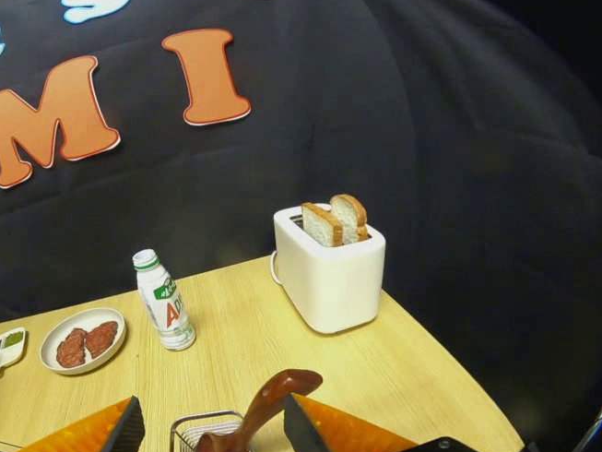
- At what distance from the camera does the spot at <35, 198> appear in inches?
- 20.1 inches
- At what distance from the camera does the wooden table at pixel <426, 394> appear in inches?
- 12.3 inches
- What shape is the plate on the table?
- round
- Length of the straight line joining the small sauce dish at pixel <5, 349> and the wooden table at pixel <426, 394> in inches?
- 33.6 inches
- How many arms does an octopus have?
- eight
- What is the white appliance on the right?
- a toaster
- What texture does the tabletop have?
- light wood grain
